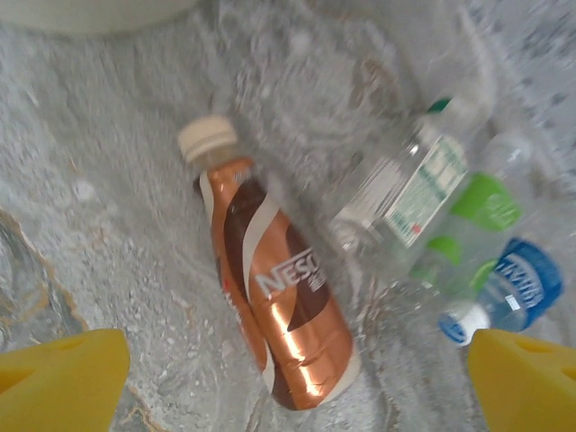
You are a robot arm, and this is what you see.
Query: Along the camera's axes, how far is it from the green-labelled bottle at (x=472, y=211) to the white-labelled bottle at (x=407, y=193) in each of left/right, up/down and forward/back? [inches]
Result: Left 2.1 in, up 0.4 in, back 1.2 in
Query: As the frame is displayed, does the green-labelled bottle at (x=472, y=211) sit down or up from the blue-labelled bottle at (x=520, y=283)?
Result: Up
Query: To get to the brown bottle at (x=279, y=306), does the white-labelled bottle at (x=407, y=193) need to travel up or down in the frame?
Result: Down
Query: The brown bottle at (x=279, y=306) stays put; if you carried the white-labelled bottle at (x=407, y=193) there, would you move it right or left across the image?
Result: Left
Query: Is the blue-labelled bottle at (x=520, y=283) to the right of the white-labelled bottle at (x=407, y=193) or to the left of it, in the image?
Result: Right
